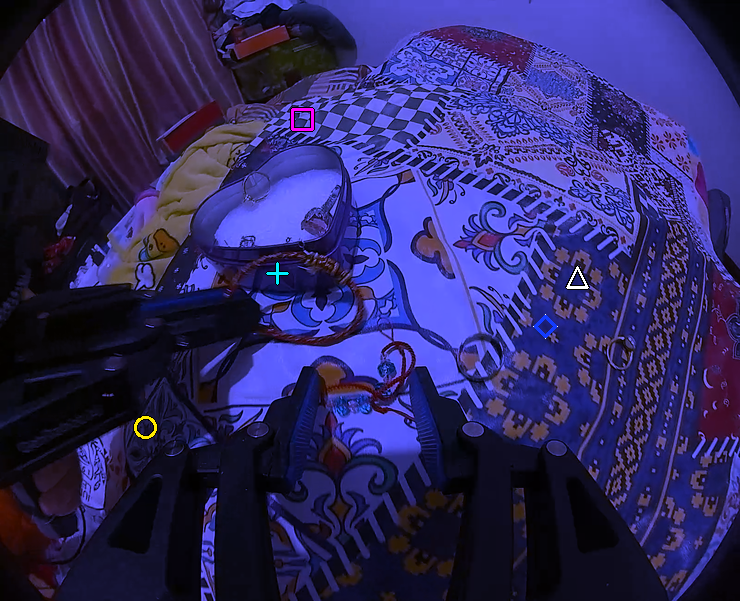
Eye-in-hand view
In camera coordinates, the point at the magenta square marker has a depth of 0.222m.
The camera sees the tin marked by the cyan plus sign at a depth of 0.136m.
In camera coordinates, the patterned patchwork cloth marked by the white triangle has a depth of 0.125m.
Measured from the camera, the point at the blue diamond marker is 0.122m away.
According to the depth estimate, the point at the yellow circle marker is 0.116m from the camera.
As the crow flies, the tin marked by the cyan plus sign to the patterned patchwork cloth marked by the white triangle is 0.162m.
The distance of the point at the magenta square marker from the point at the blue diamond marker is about 0.256m.
